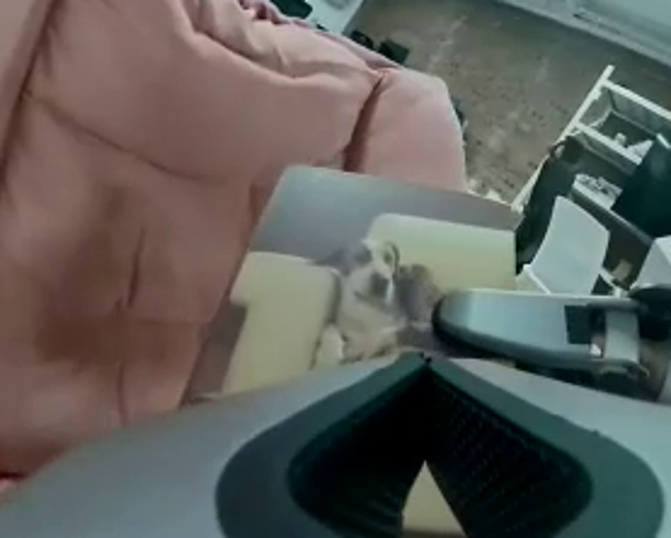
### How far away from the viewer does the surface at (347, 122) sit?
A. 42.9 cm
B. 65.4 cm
A

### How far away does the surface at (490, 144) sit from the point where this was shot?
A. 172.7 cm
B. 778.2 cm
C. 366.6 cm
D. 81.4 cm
C

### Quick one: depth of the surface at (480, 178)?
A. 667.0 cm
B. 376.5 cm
B

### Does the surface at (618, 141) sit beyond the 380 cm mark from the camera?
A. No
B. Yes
A

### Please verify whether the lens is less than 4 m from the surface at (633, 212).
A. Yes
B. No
A

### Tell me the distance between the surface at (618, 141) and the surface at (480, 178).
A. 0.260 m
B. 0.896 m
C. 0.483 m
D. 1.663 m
D

